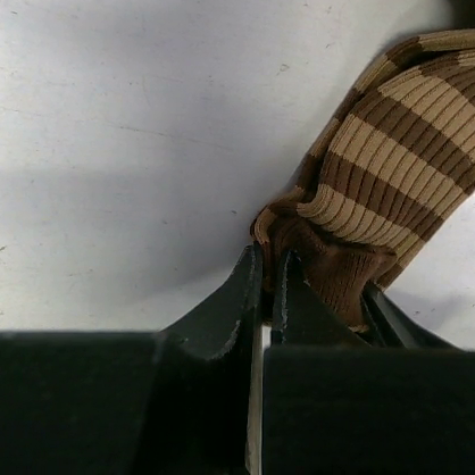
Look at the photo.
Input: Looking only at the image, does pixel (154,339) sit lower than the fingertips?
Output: yes
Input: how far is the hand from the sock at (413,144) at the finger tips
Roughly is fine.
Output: 61 millimeters
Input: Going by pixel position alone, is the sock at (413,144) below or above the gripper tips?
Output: above
